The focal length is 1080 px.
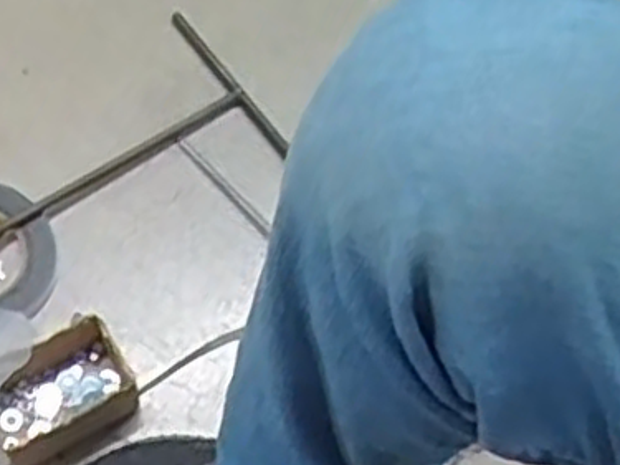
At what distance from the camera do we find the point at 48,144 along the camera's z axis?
0.880m

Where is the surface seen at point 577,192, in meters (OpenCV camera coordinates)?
(0.073, -0.011, 0.308)

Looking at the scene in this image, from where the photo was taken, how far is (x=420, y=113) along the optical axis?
1.054 feet

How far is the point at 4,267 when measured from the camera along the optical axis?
0.834 meters

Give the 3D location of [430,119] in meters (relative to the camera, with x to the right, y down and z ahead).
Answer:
(0.034, -0.032, 0.318)

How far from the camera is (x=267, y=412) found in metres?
0.545

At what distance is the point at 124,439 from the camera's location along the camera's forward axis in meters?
0.799

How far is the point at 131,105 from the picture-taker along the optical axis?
0.905 meters

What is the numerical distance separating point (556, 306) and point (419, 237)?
0.045 meters

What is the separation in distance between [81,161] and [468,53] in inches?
23.81

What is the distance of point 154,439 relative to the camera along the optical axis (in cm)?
77.0

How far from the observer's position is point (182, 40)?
0.936m

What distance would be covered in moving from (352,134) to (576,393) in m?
0.110

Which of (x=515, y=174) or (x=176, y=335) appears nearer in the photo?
(x=515, y=174)

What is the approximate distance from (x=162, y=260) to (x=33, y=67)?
203 millimetres

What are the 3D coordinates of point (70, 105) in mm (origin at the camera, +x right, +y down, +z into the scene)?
(-200, -106, 895)

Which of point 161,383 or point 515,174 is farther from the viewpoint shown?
point 161,383

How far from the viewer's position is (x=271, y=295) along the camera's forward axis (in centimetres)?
45.9

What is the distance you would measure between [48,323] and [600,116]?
604mm

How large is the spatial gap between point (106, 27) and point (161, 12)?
51 mm
